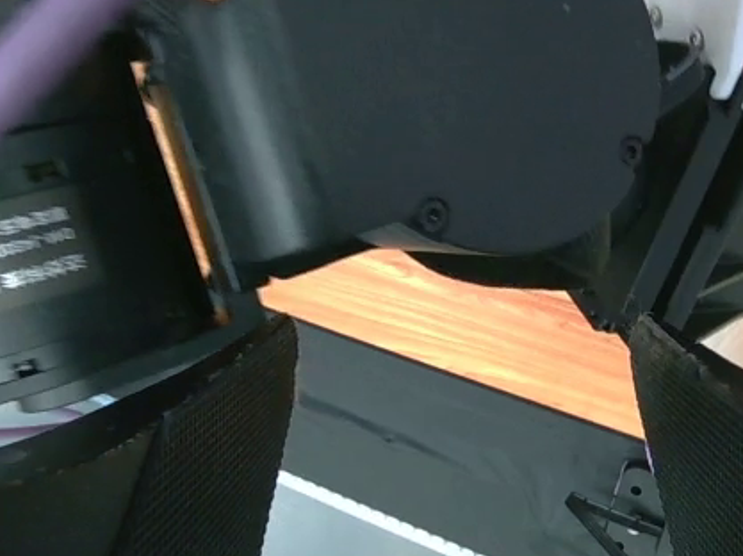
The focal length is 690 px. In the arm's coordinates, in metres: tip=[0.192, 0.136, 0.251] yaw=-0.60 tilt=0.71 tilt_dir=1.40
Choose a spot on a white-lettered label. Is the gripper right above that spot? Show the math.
White-lettered label: pixel (15, 255)
Going straight down, the gripper lands at: (620, 177)
Error right in the image ≈ -0.073 m
Error up in the image ≈ 0.022 m, ignoring height (the point only appears below the landing spot because of the viewpoint)
Image right, in the arm's axes = (cos(yaw), sin(yaw)) = (cos(-0.60), sin(-0.60)) = (0.825, -0.565)
Image up, in the arm's axes = (-sin(yaw), cos(yaw)) = (0.565, 0.825)
Move = error right * image right + error up * image up = -0.073 * (0.825, -0.565) + 0.022 * (0.565, 0.825) = (-0.048, 0.059) m
Goal = tip + move = (0.192, 0.136) + (-0.048, 0.059) = (0.144, 0.195) m
Distance to move = sqrt((-0.048)^2 + 0.059^2) = 0.076 m
Lined up (within 0.02 m)? 0.076 >= 0.02, so no
